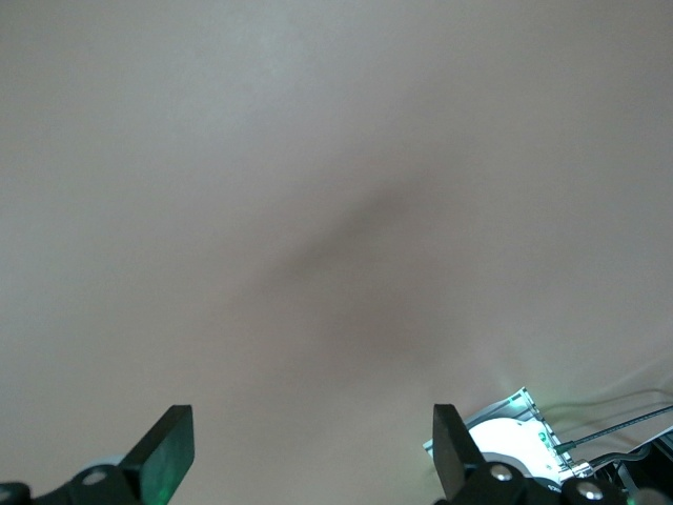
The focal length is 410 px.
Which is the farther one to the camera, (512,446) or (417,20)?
(512,446)

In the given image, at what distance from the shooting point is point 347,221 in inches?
20.98

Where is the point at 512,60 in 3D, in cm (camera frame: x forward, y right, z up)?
(48.7, 20.8, 23.7)

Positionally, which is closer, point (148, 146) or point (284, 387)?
point (148, 146)

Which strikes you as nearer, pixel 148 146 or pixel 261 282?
pixel 148 146

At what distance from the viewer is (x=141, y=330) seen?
555 millimetres

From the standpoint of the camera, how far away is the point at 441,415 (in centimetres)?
14.8

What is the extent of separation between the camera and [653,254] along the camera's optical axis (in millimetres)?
596

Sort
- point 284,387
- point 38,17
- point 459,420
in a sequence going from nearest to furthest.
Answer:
point 459,420 < point 38,17 < point 284,387

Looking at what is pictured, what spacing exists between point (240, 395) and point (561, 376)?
51.0 cm

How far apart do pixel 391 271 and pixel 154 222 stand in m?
0.316

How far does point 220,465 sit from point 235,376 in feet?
0.561

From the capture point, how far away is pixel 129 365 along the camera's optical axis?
57.2cm

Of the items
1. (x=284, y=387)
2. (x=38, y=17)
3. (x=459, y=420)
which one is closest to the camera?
(x=459, y=420)

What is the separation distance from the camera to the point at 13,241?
0.498 m

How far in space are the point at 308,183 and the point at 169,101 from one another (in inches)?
7.25

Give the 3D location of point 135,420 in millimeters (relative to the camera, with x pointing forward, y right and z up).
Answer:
(602, -305, -243)

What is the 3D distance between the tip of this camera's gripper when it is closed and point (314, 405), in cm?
49.1

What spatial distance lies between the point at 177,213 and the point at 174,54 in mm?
181

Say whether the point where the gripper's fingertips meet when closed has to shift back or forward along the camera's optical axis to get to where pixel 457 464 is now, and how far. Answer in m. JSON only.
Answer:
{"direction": "back", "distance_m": 0.049}

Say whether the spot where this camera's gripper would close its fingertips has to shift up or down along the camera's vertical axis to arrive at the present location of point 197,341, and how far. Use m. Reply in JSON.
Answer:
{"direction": "down", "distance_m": 0.056}

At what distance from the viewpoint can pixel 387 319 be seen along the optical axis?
1.927ft

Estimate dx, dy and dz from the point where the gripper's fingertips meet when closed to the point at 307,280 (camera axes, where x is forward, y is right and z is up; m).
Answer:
(0.391, -0.033, 0.031)

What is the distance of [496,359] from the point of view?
631 millimetres

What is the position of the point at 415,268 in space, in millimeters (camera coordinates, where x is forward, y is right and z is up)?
(566, 105, -16)

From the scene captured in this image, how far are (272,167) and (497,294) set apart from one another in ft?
1.195

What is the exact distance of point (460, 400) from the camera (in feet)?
2.135
